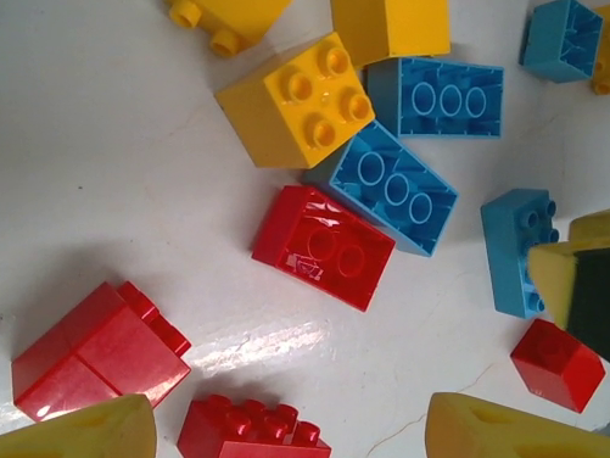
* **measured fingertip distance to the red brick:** 8 cm
